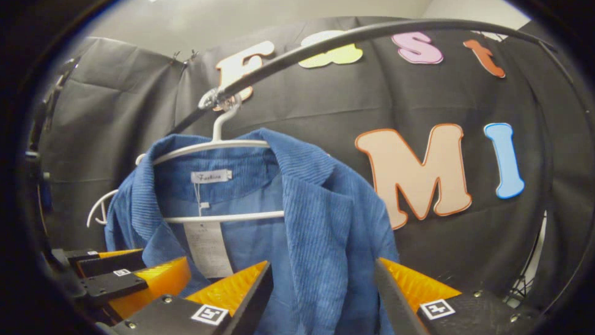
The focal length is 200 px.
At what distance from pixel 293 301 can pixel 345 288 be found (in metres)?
0.096

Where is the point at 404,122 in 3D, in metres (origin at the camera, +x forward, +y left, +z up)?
(0.487, -0.299, 0.151)

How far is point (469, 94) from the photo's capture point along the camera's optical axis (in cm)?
44.1

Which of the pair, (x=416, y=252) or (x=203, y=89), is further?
(x=203, y=89)

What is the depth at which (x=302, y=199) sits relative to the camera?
0.576 feet

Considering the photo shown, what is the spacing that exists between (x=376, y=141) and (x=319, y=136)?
15.6cm

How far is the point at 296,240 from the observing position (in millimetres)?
161

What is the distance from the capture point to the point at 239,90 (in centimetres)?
22.0

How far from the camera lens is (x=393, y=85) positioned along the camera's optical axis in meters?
0.515

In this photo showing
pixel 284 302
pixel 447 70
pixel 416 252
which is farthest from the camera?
pixel 447 70

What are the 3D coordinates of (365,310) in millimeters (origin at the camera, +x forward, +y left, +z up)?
(193, -89, -226)

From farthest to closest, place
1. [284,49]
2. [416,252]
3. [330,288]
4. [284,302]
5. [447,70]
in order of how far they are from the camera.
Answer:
[284,49], [447,70], [416,252], [284,302], [330,288]

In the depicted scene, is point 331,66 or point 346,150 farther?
point 331,66

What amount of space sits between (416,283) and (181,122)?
36.2cm

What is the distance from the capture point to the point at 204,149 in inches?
8.63

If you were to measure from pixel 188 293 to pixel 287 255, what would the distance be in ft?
0.446

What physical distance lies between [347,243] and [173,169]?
234 mm

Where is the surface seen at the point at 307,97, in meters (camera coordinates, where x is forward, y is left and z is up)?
(0.569, -0.025, 0.243)

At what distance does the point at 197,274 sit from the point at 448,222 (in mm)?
593

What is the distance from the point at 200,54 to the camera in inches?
29.83

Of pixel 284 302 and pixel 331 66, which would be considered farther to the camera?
pixel 331 66

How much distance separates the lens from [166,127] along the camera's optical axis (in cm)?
63.6

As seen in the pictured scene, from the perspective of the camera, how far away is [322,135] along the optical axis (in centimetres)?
53.2
